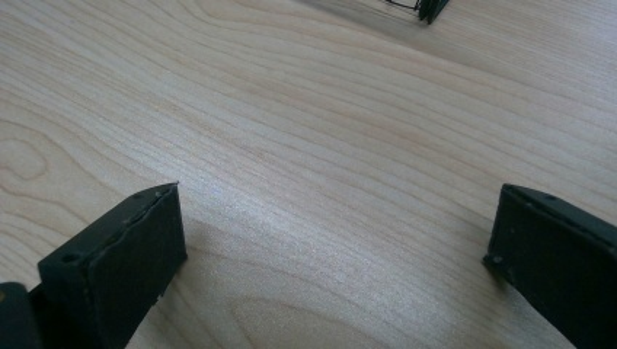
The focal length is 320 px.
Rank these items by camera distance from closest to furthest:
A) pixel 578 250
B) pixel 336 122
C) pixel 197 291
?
pixel 578 250 → pixel 197 291 → pixel 336 122

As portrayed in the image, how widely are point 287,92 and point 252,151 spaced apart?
30mm

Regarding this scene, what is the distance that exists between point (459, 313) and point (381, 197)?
0.041 meters

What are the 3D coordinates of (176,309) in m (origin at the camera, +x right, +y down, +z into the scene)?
(-0.038, 0.039, 0.090)

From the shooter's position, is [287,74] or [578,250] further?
[287,74]

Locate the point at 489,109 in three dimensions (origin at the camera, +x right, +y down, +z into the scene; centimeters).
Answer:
(7.1, -2.5, 12.4)

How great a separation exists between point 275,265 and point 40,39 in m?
0.147

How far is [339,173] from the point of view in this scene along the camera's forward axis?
110 millimetres

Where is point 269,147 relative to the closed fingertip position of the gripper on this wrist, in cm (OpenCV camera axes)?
(-2.3, -1.6, 0.3)

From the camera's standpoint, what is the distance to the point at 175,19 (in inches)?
5.75

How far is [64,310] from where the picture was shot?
0.054 meters

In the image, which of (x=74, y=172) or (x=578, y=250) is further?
(x=74, y=172)

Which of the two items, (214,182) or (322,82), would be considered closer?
(214,182)

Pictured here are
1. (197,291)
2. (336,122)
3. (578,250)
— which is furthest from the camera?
(336,122)

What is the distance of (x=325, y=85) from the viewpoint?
12.9 cm

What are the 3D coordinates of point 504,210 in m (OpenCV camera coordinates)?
(0.049, 0.009, 0.079)

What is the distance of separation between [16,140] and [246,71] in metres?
0.089

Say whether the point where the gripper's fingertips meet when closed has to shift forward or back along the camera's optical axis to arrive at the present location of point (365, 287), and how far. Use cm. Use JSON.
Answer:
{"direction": "back", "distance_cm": 1.9}

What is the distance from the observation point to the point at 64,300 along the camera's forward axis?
0.053m

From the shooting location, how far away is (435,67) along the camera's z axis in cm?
13.3

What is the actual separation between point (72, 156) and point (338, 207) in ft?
0.319

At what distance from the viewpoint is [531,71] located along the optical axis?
5.23 inches

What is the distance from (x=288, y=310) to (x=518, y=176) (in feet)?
0.296

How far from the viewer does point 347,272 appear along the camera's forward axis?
95 millimetres

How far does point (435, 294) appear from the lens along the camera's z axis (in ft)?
0.303

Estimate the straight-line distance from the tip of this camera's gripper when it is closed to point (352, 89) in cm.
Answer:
4.5

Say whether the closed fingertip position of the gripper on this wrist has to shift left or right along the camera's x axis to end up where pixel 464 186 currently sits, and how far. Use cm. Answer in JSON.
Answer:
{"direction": "right", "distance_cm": 4.5}
